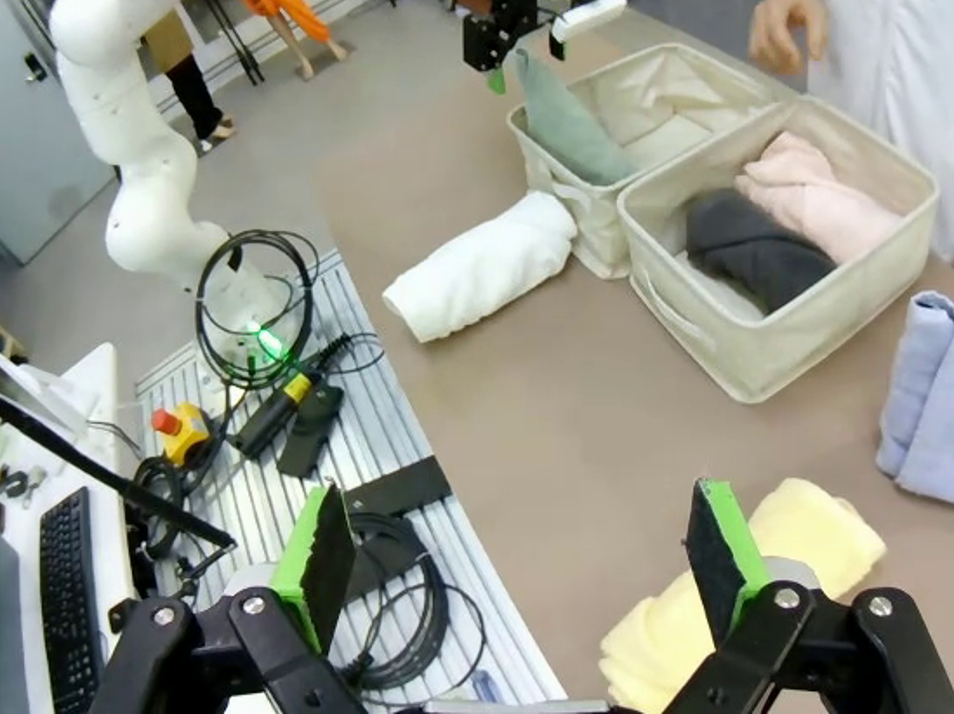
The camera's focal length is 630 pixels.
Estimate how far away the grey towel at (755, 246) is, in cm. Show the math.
Actual span ~ 7.4 cm
Edges: (733, 279), (773, 221)
Apparent span = sqrt((773 - 733)**2 + (279 - 221)**2) = 70 px
Distance from the camera = focal length * actual span / apparent span = 630 * 7.4 / 70 = 66.6 cm
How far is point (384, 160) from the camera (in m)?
1.029
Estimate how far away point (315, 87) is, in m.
3.399
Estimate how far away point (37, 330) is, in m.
2.880
